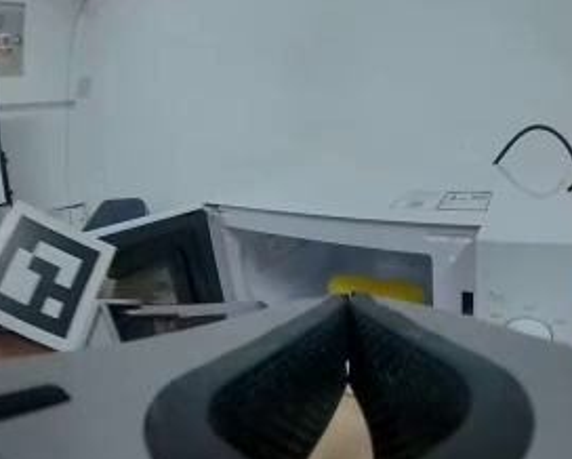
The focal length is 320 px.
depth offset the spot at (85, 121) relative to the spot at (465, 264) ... 192.3 centimetres.
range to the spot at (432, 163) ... 72.6 centimetres.
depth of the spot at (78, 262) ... 16.5 centimetres.
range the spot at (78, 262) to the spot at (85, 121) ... 254.2 centimetres.
